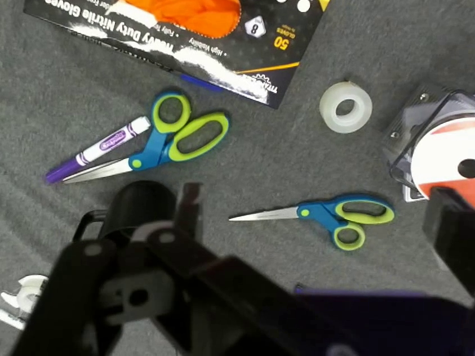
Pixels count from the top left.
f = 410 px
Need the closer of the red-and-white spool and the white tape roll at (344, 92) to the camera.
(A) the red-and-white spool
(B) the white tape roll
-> (A) the red-and-white spool
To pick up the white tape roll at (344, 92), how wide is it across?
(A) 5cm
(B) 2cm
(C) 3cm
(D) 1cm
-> (A) 5cm
